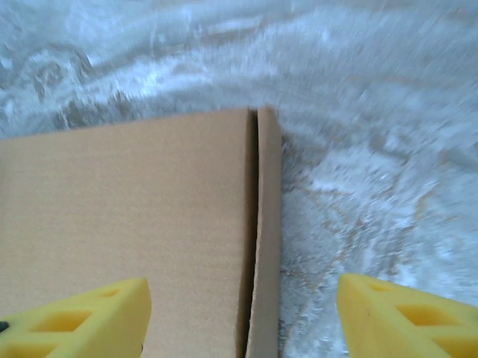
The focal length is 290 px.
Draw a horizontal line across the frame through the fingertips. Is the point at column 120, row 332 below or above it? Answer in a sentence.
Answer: In the frame, the point at column 120, row 332 is below the fingertips.
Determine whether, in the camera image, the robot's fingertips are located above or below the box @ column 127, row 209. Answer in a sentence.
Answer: In the camera image, the robot's fingertips are below the box @ column 127, row 209.
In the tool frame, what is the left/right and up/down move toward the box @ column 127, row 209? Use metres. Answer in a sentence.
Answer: The in-plane displacement from the gripper axis to the box @ column 127, row 209 amounts to 0.072 metres to the left and 0.024 metres down.
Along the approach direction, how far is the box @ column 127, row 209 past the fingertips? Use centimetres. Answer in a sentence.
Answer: Moving straight along its axis, the tool tip reaches the level of the box @ column 127, row 209 after 8.9 centimetres.
